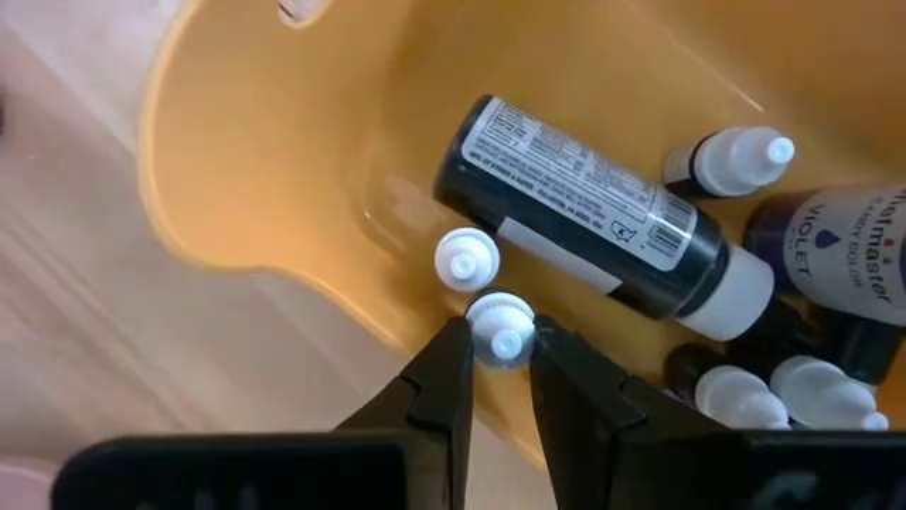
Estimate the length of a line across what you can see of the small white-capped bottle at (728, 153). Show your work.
Real span ≈ 1.7 cm
Endpoints: (727, 129), (731, 196)
Apparent span = √((731 - 727)² + (196 - 129)²) = 67 px
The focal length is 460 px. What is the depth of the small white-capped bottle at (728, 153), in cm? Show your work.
Distance from the camera = focal length · real span / apparent span = 460 · 1.7 / 67 = 11.7 cm
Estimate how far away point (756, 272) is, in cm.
12.1
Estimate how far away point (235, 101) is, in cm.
9.7
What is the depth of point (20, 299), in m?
0.171
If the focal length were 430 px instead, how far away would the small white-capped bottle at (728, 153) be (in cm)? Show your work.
Distance from the camera = focal length · real span / apparent span = 430 · 1.7 / 67 = 10.9 cm
